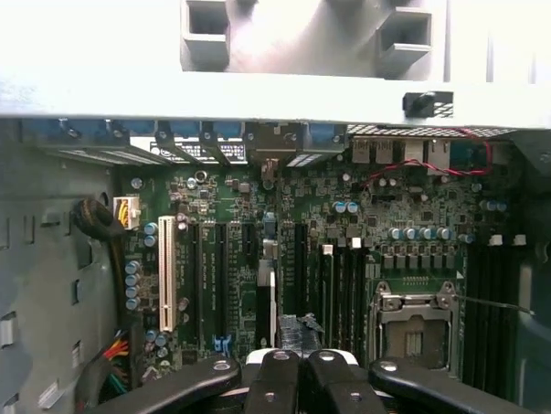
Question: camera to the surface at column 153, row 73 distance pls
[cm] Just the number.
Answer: 12.7

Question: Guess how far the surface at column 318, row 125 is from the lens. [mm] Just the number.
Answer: 160

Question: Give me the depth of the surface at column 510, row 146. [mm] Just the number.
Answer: 269

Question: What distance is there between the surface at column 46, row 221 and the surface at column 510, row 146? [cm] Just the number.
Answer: 31.4

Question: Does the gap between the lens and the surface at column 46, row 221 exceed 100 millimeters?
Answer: yes

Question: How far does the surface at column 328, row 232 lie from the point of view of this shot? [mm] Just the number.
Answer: 283

